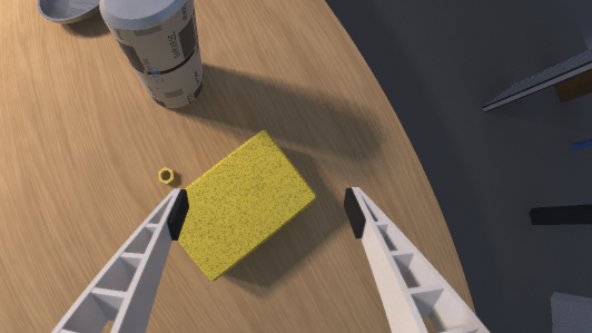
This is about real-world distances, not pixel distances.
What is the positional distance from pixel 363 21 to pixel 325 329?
4.501ft

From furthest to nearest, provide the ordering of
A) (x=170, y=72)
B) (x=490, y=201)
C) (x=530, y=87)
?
1. (x=490, y=201)
2. (x=530, y=87)
3. (x=170, y=72)

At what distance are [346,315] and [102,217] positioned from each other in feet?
0.804

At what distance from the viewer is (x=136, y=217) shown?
0.740 feet

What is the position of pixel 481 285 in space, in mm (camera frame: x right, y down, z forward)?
(990, 615, 1256)

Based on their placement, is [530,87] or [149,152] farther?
[530,87]

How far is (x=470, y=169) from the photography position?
1.315 meters

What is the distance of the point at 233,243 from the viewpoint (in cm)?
20.6

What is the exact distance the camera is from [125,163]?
229mm

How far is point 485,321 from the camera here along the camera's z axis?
124.3 cm

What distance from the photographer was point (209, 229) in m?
0.204

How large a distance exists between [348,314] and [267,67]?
252 millimetres

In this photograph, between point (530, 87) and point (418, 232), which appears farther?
point (530, 87)

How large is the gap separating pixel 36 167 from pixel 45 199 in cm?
3.4

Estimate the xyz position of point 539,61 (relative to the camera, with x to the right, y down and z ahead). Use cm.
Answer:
(196.4, -83.7, 169.5)

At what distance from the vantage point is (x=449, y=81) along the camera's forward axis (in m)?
1.360

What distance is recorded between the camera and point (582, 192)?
1671mm
